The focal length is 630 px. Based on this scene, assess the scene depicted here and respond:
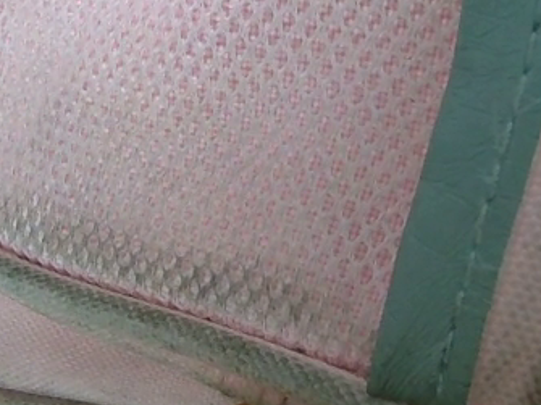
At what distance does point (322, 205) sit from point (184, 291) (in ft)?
0.061

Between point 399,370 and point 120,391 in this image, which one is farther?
point 120,391

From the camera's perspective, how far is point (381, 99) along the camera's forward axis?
64 mm

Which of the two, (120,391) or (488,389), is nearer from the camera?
(488,389)

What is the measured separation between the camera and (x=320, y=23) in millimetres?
65

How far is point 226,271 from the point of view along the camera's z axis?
7.1cm

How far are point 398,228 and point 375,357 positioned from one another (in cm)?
1.3

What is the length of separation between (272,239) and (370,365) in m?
0.017

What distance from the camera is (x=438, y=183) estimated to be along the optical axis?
0.061m

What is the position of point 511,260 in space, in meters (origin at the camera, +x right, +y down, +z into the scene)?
(0.023, 0.006, 0.059)

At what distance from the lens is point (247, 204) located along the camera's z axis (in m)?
0.069

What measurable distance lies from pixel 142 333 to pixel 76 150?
0.022m

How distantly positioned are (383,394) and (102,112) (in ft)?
0.142

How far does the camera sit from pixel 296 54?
66 millimetres

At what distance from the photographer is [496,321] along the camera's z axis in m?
0.060

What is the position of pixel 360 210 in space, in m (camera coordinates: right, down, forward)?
(0.010, 0.001, 0.066)

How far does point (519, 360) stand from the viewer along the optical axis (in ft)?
0.196

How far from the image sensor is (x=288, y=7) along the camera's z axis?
2.59 inches

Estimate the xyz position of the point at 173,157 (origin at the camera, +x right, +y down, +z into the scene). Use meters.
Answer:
(-0.010, -0.005, 0.071)

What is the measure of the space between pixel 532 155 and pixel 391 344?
2.3 cm
